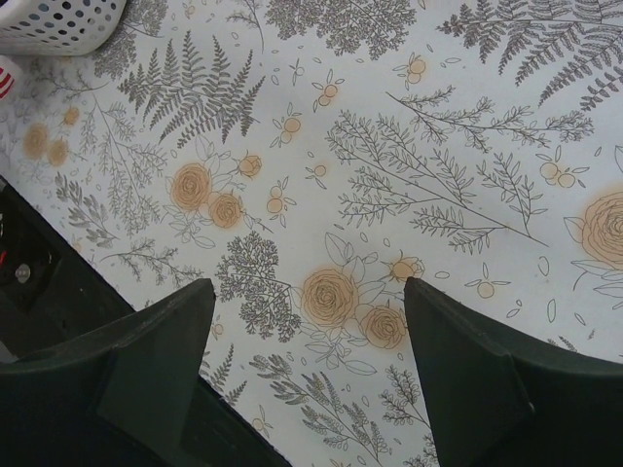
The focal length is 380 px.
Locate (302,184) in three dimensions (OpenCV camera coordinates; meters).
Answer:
(-0.007, -0.038, 0.275)

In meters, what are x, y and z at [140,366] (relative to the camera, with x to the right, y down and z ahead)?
(-0.039, 0.030, 0.087)

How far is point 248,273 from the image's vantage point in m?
0.284

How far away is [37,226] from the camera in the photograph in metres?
0.384

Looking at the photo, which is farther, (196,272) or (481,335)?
(196,272)

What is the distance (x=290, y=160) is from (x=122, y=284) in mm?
185

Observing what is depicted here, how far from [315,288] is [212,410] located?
4.85 inches

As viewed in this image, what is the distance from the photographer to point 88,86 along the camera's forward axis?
37.4cm

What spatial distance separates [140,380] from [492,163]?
0.219m

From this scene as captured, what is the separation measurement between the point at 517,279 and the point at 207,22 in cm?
31.2

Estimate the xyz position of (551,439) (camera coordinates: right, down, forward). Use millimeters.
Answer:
(38, 32, 61)

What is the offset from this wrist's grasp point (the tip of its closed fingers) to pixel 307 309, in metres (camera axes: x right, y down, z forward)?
(-0.002, 0.031, 0.115)

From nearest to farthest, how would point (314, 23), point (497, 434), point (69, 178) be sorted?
1. point (497, 434)
2. point (314, 23)
3. point (69, 178)

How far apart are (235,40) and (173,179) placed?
12.5cm

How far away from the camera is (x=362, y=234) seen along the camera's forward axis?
255mm

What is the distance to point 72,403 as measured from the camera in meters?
0.063

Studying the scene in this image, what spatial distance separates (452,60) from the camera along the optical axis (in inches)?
9.61

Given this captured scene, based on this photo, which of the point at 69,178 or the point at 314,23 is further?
the point at 69,178

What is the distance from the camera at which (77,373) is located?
64 mm

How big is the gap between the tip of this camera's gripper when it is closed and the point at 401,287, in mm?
110

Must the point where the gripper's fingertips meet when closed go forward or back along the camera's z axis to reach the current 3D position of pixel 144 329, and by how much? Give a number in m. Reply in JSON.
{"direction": "back", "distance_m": 0.057}

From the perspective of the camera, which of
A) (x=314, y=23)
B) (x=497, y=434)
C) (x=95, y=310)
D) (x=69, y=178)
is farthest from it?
(x=69, y=178)

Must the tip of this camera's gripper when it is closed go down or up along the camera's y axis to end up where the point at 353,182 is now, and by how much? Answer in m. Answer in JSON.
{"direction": "up", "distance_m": 0.057}

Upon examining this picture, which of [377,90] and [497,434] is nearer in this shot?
[497,434]

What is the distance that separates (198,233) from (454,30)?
0.763 ft

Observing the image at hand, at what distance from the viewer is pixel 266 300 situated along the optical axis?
0.907ft

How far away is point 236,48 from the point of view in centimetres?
31.0
